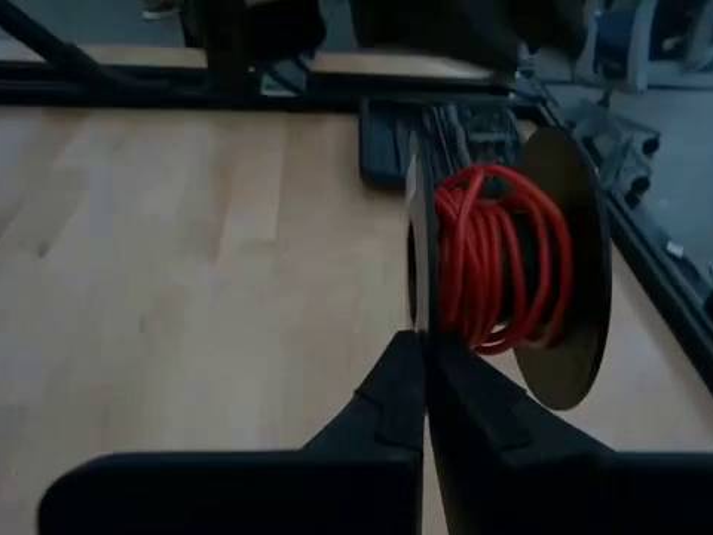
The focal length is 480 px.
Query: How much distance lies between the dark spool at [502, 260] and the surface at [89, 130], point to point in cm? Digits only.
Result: 52.9
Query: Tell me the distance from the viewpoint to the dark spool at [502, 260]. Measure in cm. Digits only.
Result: 11.2
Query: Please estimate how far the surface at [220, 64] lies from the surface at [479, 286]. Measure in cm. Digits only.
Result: 51.3
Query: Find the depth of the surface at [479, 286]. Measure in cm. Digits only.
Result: 10.7
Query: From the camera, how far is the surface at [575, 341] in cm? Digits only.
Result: 10.8
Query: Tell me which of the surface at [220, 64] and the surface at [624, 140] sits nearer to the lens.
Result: surface at [220, 64]
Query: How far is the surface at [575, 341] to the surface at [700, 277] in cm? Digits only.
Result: 181.6
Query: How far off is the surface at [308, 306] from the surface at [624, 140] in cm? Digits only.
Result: 212.1
